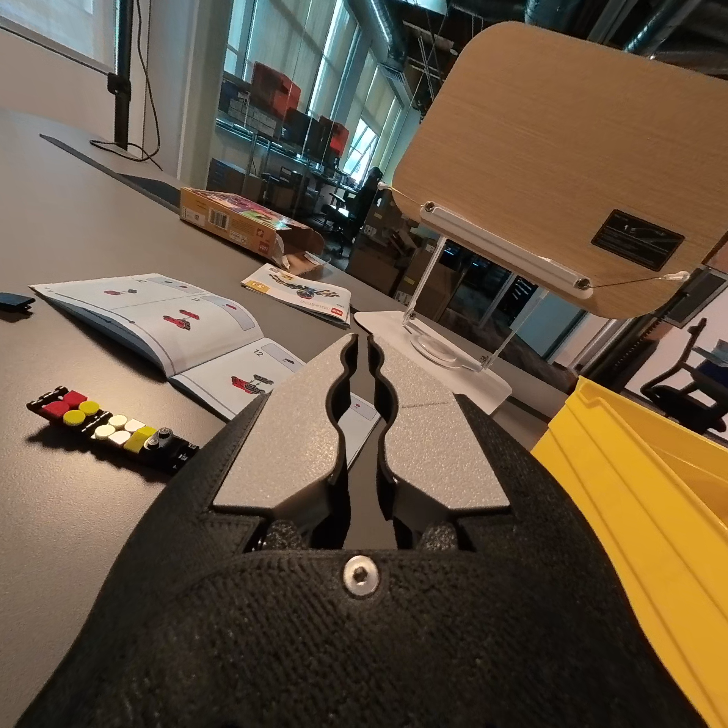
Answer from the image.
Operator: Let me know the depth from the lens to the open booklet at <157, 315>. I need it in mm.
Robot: Depth: 227mm.
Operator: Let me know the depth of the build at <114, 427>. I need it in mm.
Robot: Depth: 156mm.
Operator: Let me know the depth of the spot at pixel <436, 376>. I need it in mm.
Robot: Depth: 383mm.
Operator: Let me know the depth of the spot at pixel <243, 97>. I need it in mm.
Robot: Depth: 3058mm.
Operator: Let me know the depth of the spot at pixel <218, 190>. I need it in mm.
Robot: Depth: 3431mm.
